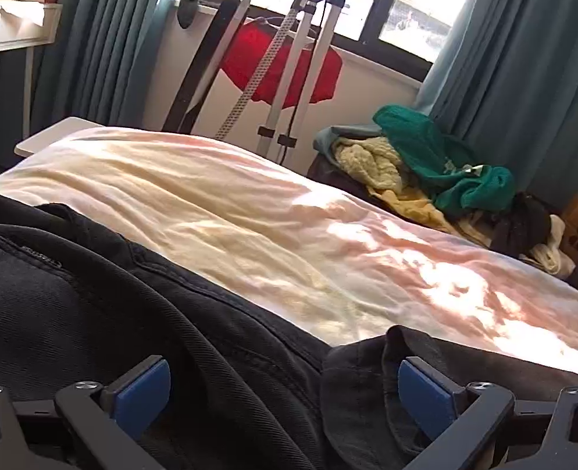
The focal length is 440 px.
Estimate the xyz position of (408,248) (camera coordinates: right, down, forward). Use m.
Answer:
(0.176, 0.018, 0.623)

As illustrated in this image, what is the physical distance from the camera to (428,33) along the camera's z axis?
1.686 meters

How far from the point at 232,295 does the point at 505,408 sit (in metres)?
0.242

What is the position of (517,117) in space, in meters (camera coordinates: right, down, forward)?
(0.968, -0.508, 1.614)

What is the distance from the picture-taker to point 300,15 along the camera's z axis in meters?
1.196

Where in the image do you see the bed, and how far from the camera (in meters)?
(281, 226), 0.526 meters

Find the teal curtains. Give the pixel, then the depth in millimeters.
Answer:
(571, 57), 1487 millimeters

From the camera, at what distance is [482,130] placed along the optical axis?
165.5cm

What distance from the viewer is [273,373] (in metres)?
0.267

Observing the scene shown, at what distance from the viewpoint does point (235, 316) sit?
0.283 m

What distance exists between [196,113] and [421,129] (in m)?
0.809

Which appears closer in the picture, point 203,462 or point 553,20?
point 203,462

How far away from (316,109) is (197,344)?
5.269ft

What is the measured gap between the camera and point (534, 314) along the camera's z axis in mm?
598

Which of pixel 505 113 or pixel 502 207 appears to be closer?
pixel 502 207

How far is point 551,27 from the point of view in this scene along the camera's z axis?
1438 mm

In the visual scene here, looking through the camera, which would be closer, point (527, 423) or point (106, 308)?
point (527, 423)

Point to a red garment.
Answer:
(274,73)

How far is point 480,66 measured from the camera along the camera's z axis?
5.083 feet

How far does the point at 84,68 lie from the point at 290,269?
1555mm
